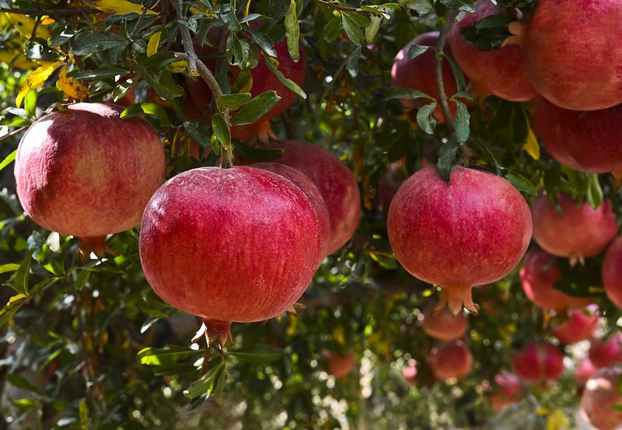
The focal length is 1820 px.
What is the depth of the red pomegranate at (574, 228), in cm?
154.5
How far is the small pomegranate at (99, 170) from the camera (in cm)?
108.7
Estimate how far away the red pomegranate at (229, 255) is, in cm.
101.6
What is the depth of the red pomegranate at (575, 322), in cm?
285.2
